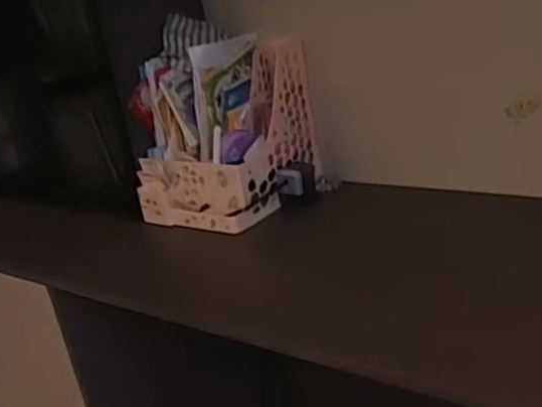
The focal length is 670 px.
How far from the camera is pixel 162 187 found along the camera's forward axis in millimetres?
1298

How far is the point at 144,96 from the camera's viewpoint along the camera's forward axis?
1.30 m

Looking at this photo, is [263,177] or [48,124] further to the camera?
[48,124]

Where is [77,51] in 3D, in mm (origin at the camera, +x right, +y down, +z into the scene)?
(-421, -330, 1477)

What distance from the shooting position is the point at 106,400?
133.7 centimetres

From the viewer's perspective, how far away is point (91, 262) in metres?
1.31

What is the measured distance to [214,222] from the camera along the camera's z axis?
1250 millimetres

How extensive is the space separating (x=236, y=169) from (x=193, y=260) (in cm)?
22.7

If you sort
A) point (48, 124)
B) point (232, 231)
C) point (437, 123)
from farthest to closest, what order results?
1. point (48, 124)
2. point (437, 123)
3. point (232, 231)

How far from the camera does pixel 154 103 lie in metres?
1.30

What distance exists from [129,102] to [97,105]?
22.4 cm

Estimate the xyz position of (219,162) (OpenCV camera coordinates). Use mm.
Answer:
(-94, -74, 1231)

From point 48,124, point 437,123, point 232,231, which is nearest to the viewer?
point 232,231

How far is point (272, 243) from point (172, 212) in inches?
7.89

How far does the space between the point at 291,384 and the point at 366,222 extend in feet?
2.05

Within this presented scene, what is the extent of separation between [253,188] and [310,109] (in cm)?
22.4

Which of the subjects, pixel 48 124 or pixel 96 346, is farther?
pixel 48 124

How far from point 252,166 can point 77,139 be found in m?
0.48

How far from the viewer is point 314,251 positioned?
4.389 feet

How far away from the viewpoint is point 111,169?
1.50 metres

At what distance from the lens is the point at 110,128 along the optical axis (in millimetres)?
1491

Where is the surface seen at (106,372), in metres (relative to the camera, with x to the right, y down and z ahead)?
(-0.328, 0.335, 1.347)

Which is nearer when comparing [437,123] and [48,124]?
[437,123]
